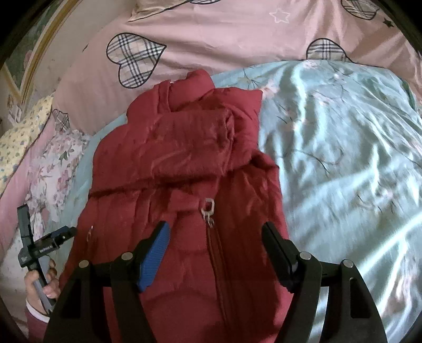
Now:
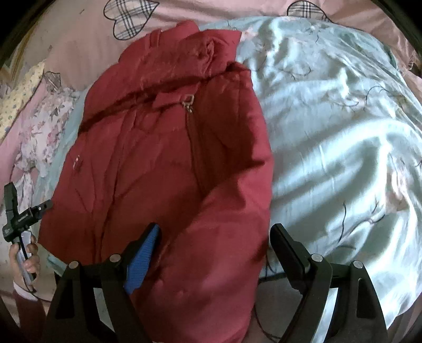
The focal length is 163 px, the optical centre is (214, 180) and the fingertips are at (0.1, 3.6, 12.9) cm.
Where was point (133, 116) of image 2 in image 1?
[146, 206]
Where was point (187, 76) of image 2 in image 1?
[205, 174]
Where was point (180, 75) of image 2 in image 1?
[197, 171]
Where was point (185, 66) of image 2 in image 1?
[202, 157]
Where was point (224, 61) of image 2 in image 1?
[247, 149]
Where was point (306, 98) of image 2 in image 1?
[336, 206]
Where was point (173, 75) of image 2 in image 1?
[188, 169]
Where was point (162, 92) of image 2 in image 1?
[177, 189]
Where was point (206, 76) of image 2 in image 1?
[227, 171]
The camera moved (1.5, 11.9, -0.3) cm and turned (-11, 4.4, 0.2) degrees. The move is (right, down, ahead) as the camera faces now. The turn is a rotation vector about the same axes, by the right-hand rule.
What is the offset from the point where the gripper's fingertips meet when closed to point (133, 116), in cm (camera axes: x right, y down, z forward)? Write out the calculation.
Same point in image 1: (146, 206)
Lens distortion: too large to triangulate
Estimated depth ≈ 26.8 cm
Right of the camera ≈ -15.5 cm
Down from the camera ≈ -12.4 cm
From the fingertips = (right, down, depth) − fingertips = (-15.5, -12.4, 26.8) − (0.1, 3.6, 12.9) = (-15.6, -16.0, 13.9) cm
If I closed now, would that point be between the fingertips? no
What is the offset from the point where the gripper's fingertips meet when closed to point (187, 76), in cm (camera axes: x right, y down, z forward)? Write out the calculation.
Same point in image 1: (205, 174)
Lens distortion: too large to triangulate
Estimated depth ≈ 22.9 cm
Right of the camera ≈ -4.4 cm
Down from the camera ≈ -17.5 cm
From the fingertips = (right, down, depth) − fingertips = (-4.4, -17.5, 22.9) − (0.1, 3.6, 12.9) = (-4.5, -21.1, 10.0) cm
If I closed now, would that point be between the fingertips? no
